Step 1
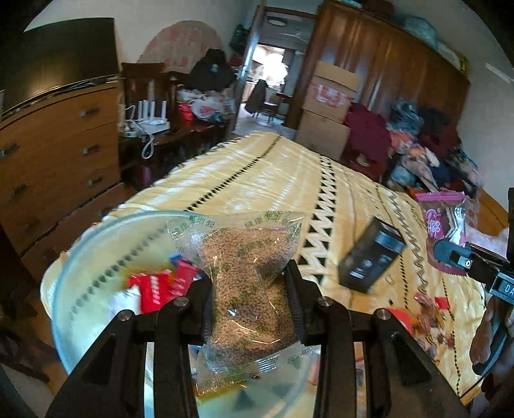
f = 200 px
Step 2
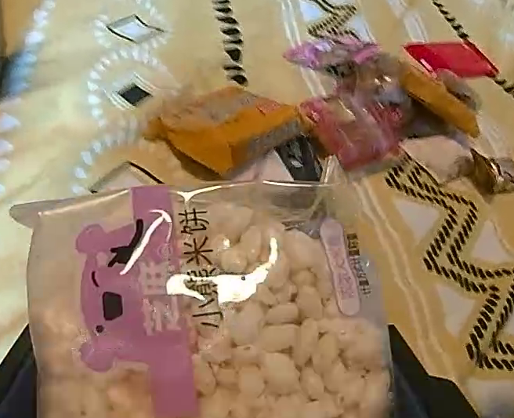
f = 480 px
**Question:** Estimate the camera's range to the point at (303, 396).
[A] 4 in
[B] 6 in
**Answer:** [A] 4 in

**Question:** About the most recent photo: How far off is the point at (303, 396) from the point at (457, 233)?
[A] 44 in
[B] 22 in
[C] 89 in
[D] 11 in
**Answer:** [D] 11 in

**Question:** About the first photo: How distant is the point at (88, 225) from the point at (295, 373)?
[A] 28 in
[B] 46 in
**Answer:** [B] 46 in

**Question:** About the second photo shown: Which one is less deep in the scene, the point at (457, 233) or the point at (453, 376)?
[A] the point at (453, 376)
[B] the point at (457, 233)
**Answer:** [A] the point at (453, 376)

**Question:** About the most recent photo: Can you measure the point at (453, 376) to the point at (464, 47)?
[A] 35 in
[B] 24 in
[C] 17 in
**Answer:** [C] 17 in

